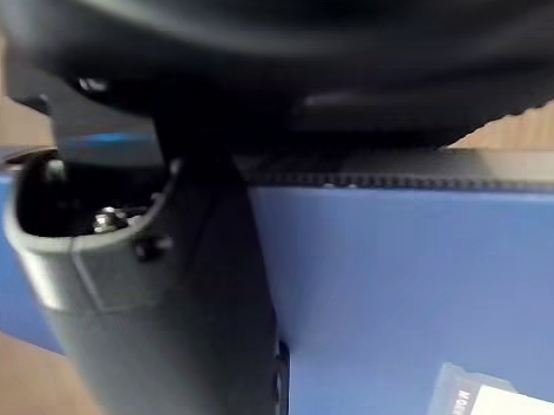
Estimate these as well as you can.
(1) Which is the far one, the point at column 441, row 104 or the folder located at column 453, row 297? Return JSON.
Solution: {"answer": "folder located at column 453, row 297"}
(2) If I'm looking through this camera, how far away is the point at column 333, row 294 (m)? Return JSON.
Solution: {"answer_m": 0.088}
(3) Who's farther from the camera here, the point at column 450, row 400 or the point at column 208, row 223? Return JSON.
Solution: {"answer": "point at column 450, row 400"}
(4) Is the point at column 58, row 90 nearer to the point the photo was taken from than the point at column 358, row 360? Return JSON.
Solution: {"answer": true}
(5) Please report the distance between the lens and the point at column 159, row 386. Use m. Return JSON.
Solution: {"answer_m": 0.064}
